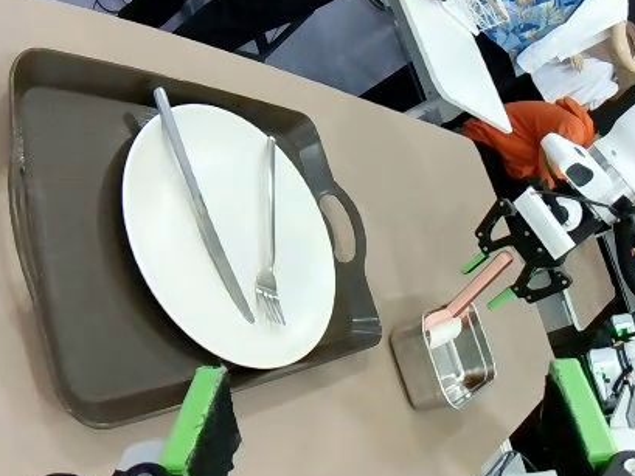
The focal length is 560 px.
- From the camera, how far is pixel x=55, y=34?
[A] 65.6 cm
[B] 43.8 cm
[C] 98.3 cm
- [B]
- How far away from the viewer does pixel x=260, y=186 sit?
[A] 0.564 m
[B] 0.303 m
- [A]
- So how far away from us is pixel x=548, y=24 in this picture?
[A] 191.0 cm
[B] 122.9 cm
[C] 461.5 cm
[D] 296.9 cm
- [A]
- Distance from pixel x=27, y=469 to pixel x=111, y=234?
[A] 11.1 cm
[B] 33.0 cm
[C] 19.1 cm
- [C]
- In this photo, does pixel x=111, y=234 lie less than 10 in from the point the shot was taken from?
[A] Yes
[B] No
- [B]
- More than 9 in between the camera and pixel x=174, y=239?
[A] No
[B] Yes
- [B]
